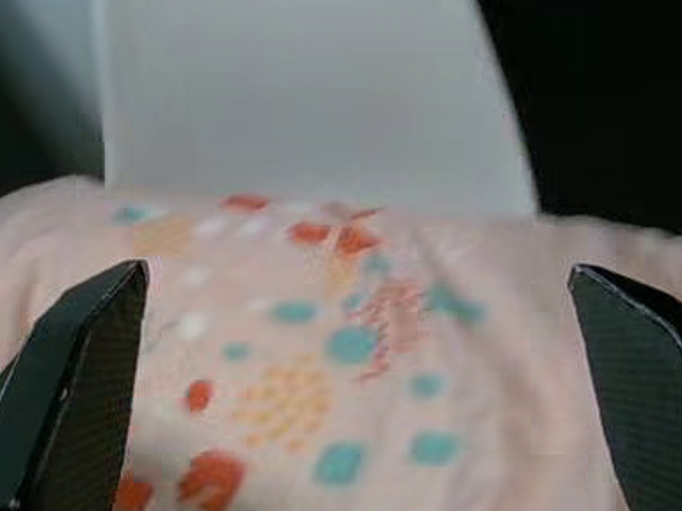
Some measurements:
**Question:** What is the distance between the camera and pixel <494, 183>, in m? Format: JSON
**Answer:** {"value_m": 0.523}

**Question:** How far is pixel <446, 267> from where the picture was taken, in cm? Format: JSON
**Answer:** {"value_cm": 42.7}

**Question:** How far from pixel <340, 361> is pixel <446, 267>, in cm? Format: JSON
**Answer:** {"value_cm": 8.4}

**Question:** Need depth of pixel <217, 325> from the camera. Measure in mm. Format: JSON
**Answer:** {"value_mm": 445}

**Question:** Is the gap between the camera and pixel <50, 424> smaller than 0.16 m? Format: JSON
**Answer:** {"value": true}

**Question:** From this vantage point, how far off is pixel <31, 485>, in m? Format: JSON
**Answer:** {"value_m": 0.069}

